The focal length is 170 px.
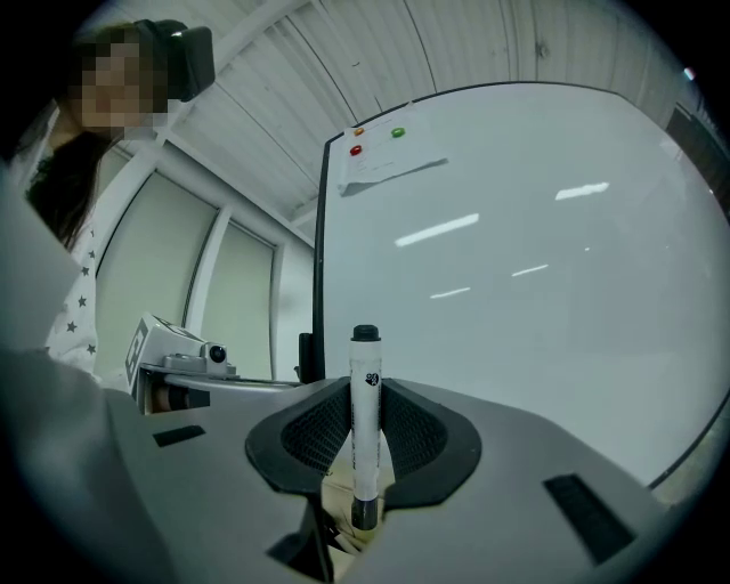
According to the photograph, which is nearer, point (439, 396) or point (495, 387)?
point (439, 396)

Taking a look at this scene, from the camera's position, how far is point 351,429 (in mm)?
96

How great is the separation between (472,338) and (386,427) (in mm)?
132

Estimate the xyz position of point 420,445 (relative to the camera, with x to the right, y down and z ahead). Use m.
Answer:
(0.024, 0.070, 0.061)

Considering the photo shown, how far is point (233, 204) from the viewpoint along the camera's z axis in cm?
138.6

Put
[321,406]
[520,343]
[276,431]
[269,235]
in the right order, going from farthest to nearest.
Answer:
[269,235] > [520,343] > [321,406] > [276,431]

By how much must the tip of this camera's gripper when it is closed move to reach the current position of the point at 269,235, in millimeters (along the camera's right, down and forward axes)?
(-1120, -700, 1699)

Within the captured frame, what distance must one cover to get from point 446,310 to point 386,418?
13.4 cm

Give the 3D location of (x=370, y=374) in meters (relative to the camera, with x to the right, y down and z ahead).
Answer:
(0.002, 0.049, 0.095)

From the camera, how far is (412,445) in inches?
2.60

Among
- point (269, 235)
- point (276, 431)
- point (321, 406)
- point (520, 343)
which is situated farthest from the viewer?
point (269, 235)

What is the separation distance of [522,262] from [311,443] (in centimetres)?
24.8

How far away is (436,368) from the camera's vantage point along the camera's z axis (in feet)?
0.579

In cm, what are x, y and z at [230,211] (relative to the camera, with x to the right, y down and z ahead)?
(-136.2, -79.9, 138.0)

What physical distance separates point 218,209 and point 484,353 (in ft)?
7.129

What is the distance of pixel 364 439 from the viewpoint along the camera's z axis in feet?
0.303

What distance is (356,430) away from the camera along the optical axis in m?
0.094

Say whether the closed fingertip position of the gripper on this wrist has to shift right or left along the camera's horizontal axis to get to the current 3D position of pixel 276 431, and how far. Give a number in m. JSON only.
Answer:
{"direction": "left", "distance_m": 0.025}

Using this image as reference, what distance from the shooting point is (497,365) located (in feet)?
0.490

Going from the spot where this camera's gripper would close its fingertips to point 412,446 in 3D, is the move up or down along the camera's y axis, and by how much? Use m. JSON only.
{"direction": "down", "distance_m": 0.023}

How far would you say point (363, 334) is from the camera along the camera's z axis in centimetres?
9.7

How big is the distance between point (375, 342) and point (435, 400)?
44 mm

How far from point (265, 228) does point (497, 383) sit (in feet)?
7.198

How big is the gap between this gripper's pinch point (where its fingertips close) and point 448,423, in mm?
67

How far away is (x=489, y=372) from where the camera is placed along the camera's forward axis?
0.151 m

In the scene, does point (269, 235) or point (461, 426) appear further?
point (269, 235)

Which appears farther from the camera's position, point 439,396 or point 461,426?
point 439,396
